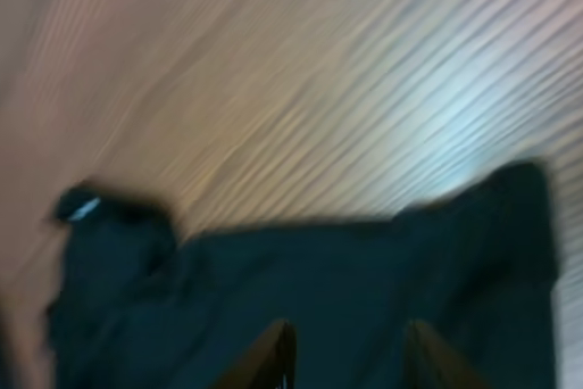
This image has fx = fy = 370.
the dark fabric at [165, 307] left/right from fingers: 193 millimeters left
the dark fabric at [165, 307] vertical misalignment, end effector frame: 188 millimeters down
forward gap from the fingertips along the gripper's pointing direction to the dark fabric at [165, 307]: 232 millimeters
